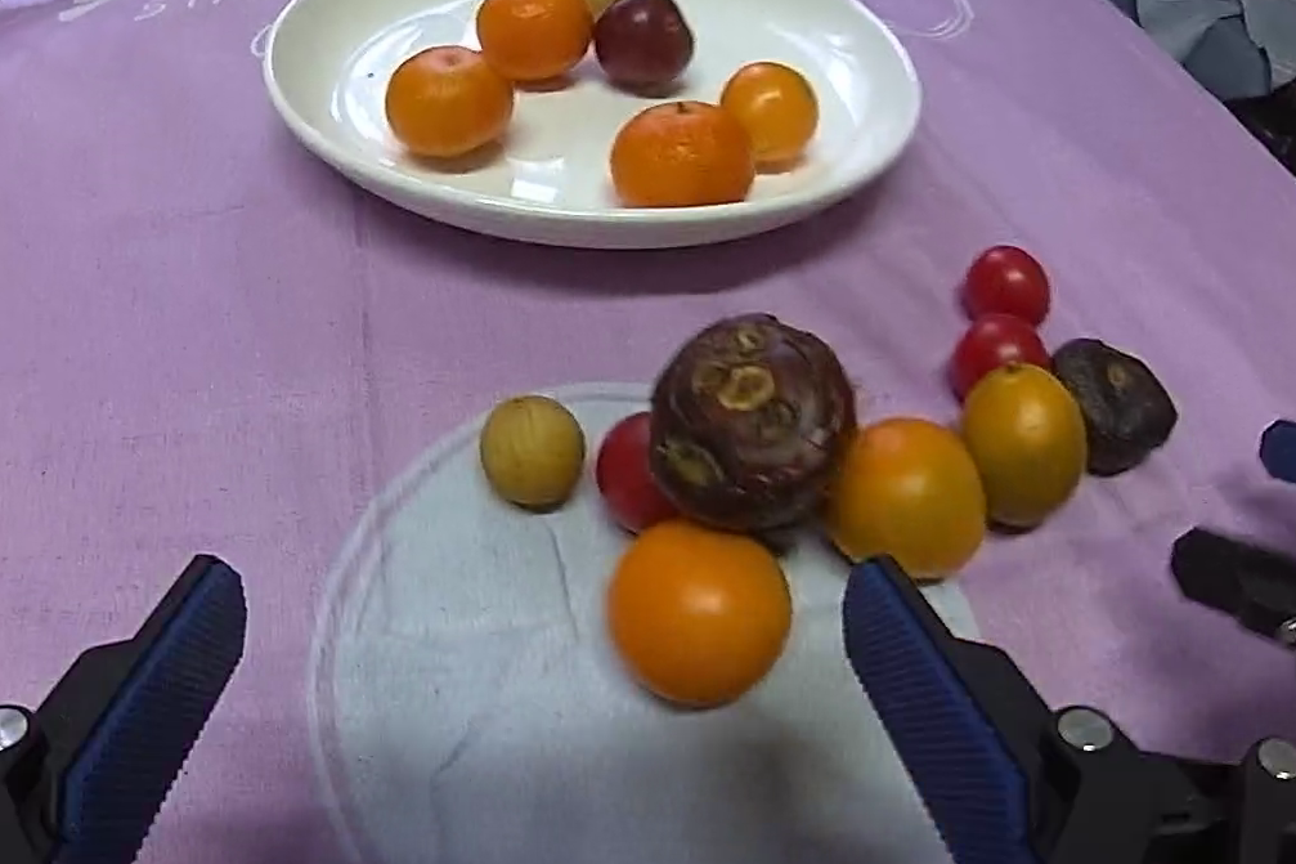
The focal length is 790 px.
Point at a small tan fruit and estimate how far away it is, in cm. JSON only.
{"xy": [532, 452], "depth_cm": 17.9}
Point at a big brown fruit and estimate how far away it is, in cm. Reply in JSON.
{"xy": [754, 420], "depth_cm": 14.4}
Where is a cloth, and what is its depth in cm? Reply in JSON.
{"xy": [619, 858], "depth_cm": 13.5}
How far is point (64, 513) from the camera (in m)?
0.183
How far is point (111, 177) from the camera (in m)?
0.276
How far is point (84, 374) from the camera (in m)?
0.213
